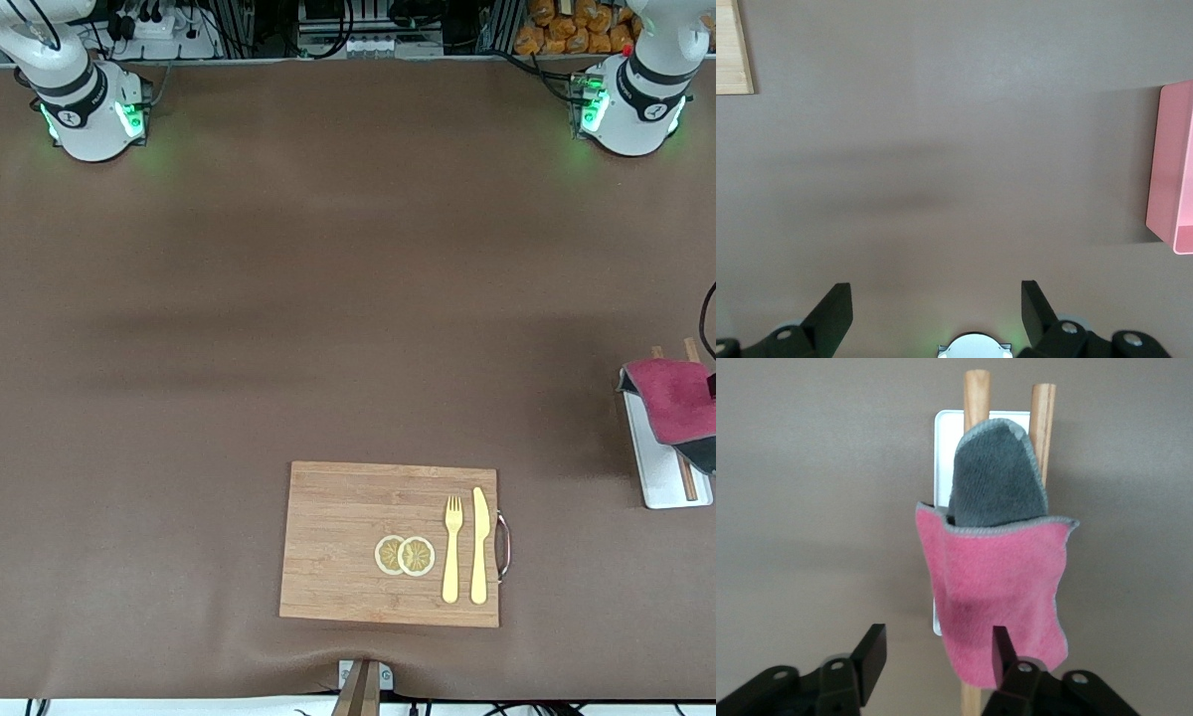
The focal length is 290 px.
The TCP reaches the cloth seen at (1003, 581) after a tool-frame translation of 3.9 cm to the right, 3.5 cm up and 1.9 cm forward.
